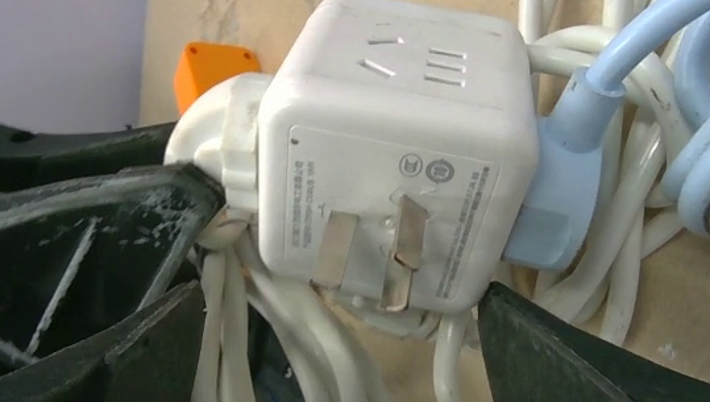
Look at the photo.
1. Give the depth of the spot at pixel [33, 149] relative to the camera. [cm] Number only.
17.4
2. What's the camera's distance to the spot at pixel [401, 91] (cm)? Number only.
10.7
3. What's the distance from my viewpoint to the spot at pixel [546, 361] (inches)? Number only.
3.9
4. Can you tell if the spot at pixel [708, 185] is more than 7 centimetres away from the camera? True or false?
True
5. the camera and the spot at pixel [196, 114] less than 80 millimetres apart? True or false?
False
